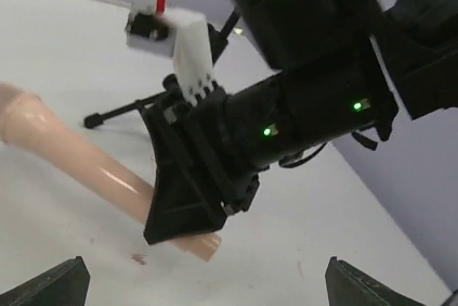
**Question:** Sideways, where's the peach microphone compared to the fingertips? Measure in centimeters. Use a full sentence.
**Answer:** The lateral move that lines the hand up with the peach microphone is 16.3 centimetres to the left.

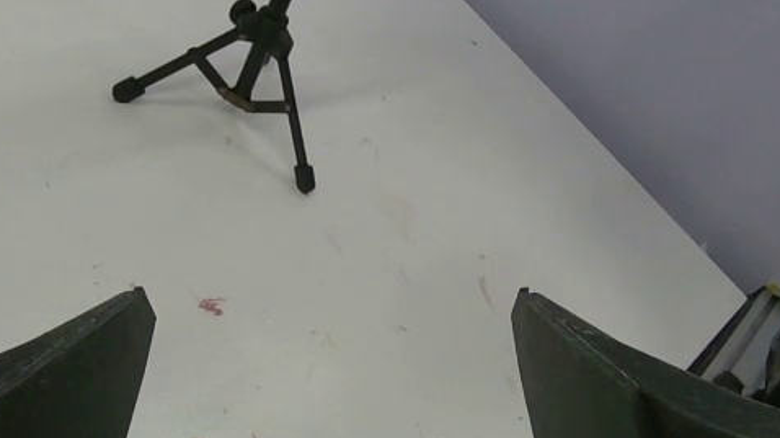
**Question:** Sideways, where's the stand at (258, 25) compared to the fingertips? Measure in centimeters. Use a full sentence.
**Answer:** The lateral move that lines the hand up with the stand at (258, 25) is 6.5 centimetres to the left.

